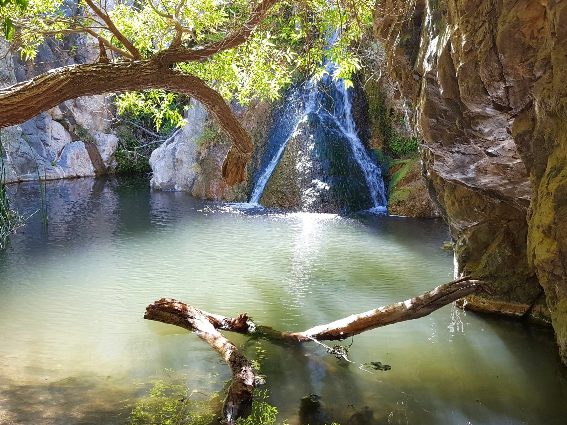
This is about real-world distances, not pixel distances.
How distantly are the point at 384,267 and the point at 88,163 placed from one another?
1347 centimetres

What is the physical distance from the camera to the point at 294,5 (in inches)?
300

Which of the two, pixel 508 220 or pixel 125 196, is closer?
pixel 508 220

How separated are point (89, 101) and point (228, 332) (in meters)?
14.9

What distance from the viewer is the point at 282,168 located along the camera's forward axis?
11707 mm

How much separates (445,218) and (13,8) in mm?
5402

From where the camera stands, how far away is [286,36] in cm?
972

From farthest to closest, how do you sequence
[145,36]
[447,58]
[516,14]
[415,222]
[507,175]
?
[415,222] > [145,36] > [507,175] > [447,58] > [516,14]

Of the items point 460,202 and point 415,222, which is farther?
point 415,222

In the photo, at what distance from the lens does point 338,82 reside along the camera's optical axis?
12.2 m

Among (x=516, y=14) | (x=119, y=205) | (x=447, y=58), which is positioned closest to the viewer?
(x=516, y=14)

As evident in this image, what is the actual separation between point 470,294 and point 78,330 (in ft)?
11.6

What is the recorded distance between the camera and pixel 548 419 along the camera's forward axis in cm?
311

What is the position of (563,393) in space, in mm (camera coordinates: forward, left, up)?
(3427, -1981, -1283)

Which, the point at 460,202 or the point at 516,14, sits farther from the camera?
the point at 460,202

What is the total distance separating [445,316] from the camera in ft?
16.0

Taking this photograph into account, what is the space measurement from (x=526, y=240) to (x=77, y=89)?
166 inches

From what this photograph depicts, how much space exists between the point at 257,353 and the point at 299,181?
762 centimetres

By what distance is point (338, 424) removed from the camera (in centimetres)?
297

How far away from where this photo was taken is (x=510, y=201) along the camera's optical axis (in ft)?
14.5

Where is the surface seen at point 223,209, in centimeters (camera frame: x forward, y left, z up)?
(1124, 140, 7)

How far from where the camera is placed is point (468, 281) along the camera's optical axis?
382 cm

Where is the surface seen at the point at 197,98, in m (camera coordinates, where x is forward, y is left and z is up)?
(4.63, 0.83, 1.11)
